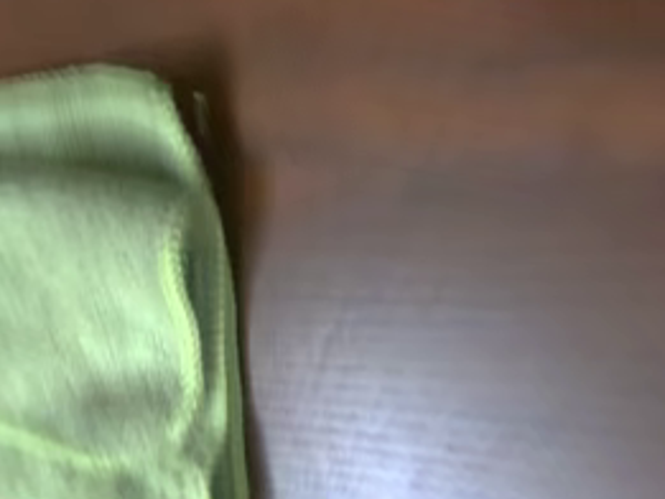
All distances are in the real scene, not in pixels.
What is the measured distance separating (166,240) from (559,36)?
89 millimetres

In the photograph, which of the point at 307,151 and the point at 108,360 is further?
the point at 108,360

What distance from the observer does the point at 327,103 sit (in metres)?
0.175

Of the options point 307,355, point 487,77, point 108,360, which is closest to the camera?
point 487,77

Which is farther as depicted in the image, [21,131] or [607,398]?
[21,131]

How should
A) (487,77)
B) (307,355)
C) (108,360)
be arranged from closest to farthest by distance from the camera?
1. (487,77)
2. (307,355)
3. (108,360)

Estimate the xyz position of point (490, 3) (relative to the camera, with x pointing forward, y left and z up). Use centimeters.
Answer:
(15.9, -2.8, 4.5)

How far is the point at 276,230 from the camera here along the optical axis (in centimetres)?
18.5

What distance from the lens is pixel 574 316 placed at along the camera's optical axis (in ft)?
0.535

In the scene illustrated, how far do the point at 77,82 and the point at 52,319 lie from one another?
62mm

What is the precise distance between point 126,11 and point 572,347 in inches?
4.80

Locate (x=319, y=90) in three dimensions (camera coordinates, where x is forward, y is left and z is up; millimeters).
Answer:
(176, 3, 33)

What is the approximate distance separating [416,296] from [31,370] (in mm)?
110

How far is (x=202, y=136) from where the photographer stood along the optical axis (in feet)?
0.618

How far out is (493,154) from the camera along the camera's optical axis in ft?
0.537

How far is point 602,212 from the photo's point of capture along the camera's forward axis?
6.23 inches

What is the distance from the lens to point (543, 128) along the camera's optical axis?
0.523 feet

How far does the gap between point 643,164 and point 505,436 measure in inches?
2.31

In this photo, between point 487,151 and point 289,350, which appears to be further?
point 289,350

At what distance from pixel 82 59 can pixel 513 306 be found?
0.116 meters

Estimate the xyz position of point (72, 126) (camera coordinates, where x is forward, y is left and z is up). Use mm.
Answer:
(201, 65, 31)

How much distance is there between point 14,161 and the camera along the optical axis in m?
0.211

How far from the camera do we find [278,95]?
18.0 centimetres
